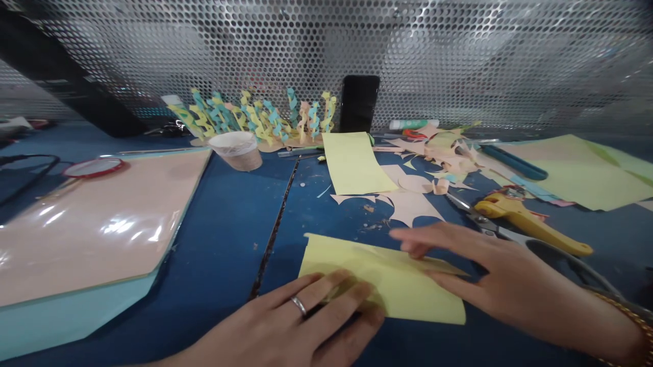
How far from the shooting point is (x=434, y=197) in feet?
0.863

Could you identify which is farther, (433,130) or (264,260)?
(433,130)

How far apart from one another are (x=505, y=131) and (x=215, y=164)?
74.3cm

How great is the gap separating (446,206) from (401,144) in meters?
0.211

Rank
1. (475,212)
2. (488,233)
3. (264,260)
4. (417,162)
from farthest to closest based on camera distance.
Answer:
1. (417,162)
2. (475,212)
3. (488,233)
4. (264,260)

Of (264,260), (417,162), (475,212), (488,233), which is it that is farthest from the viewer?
(417,162)

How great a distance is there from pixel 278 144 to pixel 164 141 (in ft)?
0.934

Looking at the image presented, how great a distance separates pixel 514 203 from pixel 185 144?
2.130 ft

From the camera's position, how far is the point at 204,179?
285mm

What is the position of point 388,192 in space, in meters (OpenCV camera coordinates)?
(0.099, 0.020, 0.268)

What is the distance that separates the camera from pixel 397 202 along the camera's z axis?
0.825 feet

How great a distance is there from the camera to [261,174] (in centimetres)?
29.9

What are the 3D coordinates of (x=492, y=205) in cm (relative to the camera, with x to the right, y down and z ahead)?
(23.0, 4.3, 22.6)

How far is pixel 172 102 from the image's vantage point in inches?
13.06

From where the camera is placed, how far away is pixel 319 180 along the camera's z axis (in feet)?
0.952

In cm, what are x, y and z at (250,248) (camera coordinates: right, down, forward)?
(-9.5, 10.4, 19.3)

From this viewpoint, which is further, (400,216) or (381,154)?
(381,154)

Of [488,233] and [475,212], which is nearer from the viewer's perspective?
[488,233]

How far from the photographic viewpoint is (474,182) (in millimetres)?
292

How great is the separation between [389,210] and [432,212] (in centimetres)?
6.3

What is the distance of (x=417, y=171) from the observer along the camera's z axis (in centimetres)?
31.5

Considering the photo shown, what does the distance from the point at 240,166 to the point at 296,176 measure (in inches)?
4.03

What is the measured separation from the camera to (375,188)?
272mm
